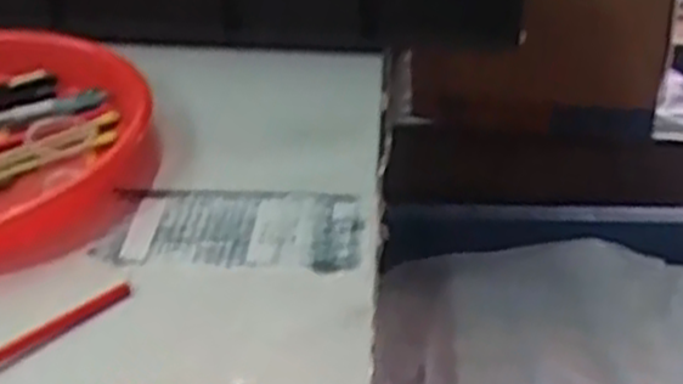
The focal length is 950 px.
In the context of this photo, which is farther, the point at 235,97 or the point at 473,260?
the point at 473,260

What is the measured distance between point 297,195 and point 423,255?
29.4cm

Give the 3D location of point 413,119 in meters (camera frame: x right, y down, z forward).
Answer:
(0.119, -0.120, 1.565)

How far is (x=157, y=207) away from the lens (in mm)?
556

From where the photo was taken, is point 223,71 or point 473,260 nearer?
point 223,71

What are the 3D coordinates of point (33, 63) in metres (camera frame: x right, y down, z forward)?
(-0.217, -0.090, 0.672)

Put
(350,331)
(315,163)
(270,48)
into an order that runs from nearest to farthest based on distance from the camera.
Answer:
(350,331), (315,163), (270,48)

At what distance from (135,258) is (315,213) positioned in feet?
0.343

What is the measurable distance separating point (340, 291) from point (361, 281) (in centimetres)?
1.2

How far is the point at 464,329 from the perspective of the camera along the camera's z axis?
0.771 m

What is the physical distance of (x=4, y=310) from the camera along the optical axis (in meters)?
0.488

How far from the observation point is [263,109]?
26.04 inches

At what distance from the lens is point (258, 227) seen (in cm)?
53.6

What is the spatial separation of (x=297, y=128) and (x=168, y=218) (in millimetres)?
133

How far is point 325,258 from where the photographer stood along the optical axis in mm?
513

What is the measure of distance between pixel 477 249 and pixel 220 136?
30.4 cm

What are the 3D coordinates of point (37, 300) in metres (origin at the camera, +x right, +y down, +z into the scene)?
(-0.158, 0.056, 0.493)

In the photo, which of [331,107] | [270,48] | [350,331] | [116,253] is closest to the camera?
[350,331]

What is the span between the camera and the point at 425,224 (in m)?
0.829

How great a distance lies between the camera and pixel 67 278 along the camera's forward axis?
503 mm

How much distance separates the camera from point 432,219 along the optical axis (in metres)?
0.829

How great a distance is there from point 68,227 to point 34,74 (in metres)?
0.199

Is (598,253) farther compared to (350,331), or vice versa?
(598,253)
